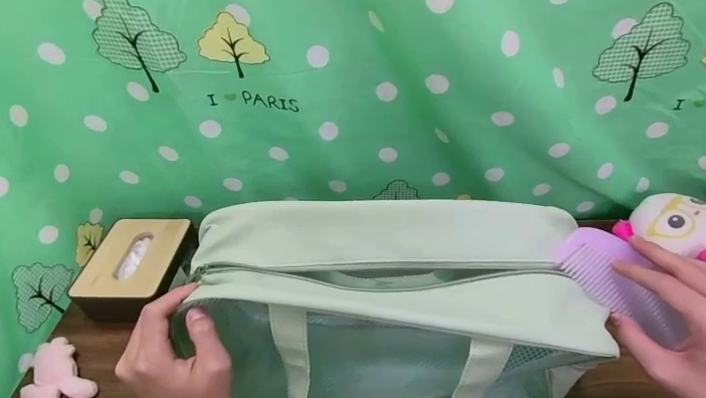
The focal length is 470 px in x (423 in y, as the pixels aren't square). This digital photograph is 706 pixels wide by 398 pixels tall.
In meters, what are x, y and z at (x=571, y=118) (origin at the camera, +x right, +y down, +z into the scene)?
(0.266, -0.108, 0.571)

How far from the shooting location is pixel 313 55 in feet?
1.80

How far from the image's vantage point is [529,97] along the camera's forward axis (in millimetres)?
538

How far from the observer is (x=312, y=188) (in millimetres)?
697

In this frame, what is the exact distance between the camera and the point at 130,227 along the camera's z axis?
68.6 centimetres

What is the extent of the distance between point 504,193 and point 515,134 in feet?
0.40

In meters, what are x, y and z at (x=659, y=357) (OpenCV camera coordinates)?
(0.200, 0.114, 0.290)

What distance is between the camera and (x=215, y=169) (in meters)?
0.68

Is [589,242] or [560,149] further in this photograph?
[560,149]

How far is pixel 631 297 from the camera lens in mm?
333

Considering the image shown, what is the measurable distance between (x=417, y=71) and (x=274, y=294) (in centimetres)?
35.2

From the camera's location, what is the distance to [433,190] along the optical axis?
71.2cm

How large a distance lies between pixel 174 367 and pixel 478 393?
219 millimetres

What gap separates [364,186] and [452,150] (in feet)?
0.46

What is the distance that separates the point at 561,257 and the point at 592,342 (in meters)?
0.07

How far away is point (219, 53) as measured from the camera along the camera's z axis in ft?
1.82

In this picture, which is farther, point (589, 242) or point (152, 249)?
point (152, 249)

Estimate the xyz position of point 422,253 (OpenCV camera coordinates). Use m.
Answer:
(0.056, 0.049, 0.371)

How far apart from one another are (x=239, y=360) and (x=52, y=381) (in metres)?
0.24

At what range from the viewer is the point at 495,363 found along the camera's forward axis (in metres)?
0.31
